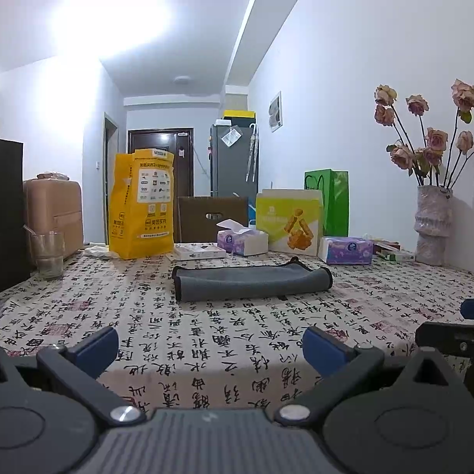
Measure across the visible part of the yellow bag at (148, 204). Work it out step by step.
Real size ≈ 20.0 cm
Endpoints: (109, 204), (175, 204)
Apparent size = 175 - 109 = 66 px
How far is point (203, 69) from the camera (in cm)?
341.5
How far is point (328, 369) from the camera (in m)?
0.109
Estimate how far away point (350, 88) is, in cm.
121.5
